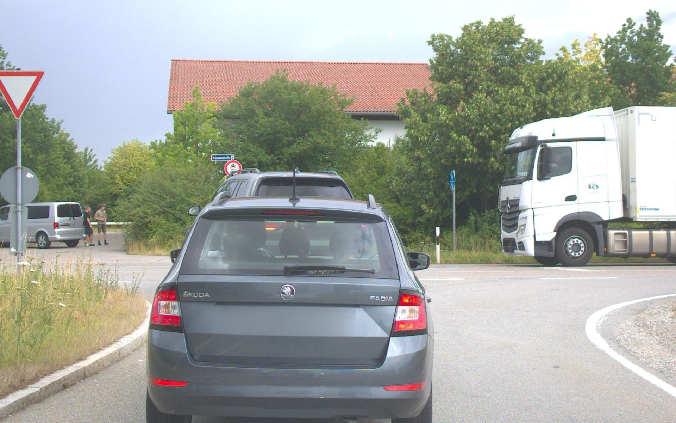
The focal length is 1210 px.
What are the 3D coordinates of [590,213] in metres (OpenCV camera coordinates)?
(6.32, 0.16, 29.95)

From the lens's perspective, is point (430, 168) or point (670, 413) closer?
point (670, 413)

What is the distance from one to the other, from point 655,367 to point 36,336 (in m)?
5.67

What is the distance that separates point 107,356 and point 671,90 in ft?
139

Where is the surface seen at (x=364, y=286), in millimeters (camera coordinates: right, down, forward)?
(147, 406, 6248)

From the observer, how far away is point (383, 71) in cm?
6852

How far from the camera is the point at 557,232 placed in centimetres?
2991

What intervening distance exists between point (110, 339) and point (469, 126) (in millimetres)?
31743

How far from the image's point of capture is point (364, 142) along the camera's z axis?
49.7 m

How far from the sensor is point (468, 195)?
4182cm

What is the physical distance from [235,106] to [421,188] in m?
10.7

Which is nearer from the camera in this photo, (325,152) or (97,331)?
(97,331)

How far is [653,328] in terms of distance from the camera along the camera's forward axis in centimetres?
1434

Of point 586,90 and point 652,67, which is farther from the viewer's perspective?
point 652,67

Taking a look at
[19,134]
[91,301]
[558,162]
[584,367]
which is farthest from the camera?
[19,134]

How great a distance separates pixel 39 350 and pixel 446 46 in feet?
116

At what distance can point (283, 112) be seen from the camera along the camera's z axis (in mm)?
49245

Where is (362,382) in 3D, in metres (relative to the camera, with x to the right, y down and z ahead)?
(0.14, 0.90, 6.21)

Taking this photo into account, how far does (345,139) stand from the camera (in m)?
47.7

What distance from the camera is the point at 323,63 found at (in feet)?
231

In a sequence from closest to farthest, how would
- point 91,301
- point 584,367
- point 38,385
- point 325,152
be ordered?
1. point 38,385
2. point 584,367
3. point 91,301
4. point 325,152

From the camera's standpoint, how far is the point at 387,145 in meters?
49.0

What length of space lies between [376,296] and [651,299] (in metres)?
12.5
